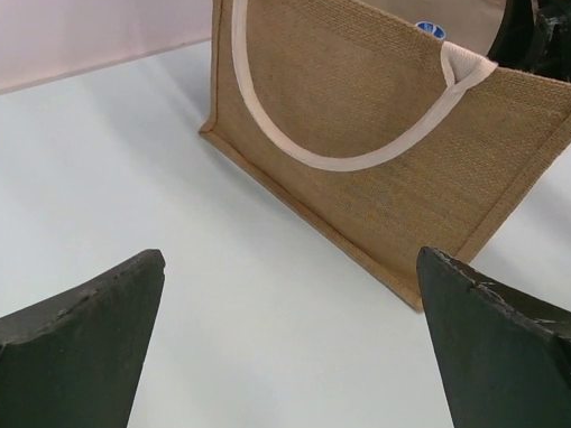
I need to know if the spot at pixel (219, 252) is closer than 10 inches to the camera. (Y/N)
N
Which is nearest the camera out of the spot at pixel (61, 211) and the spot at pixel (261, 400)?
The spot at pixel (261, 400) is closer.
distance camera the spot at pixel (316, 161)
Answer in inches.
Looks like 14.9 inches.
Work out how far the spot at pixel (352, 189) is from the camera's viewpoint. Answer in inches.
Approximately 16.1 inches.
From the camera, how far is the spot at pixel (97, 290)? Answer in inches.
About 4.2 inches from the camera.
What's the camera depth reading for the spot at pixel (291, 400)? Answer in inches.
The depth is 14.6 inches.
